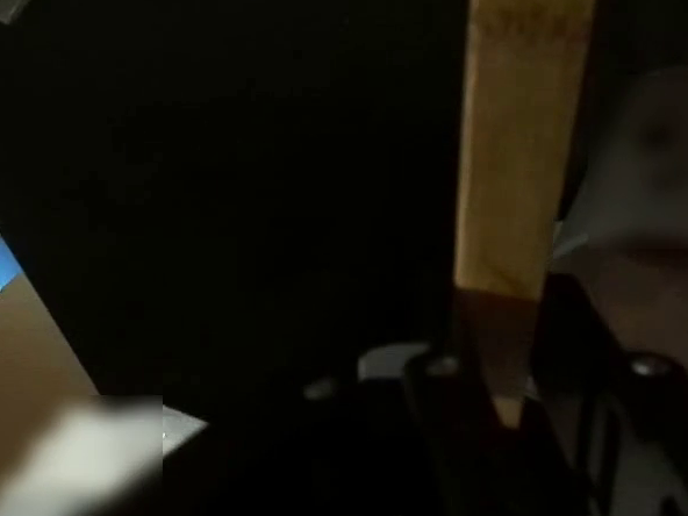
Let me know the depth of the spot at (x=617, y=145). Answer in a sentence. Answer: The distance between the camera and the spot at (x=617, y=145) comes out to 36.7 cm.
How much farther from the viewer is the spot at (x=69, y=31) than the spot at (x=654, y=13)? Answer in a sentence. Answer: The depth of the spot at (x=69, y=31) exceeds that of the spot at (x=654, y=13) by 13.5 cm.
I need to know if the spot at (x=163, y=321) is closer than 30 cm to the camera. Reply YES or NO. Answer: NO
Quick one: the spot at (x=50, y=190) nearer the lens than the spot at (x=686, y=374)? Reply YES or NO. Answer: NO
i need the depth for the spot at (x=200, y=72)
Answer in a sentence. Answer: The distance from the camera to the spot at (x=200, y=72) is 53.5 cm.
